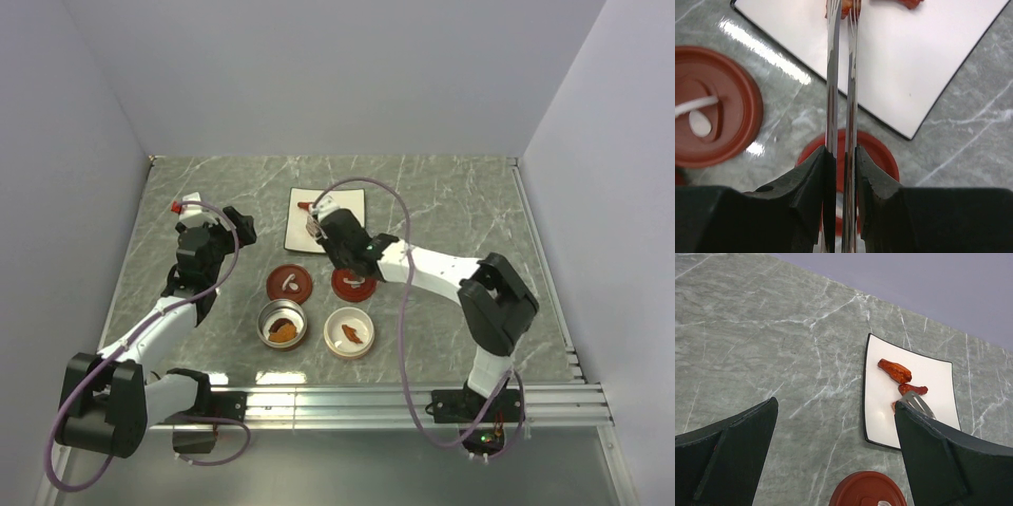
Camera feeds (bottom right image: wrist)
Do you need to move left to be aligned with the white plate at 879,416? No
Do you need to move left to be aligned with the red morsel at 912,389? No
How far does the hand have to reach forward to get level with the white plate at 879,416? I'd say 9.2 centimeters.
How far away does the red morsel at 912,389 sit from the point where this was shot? Close to 38.5 centimeters.
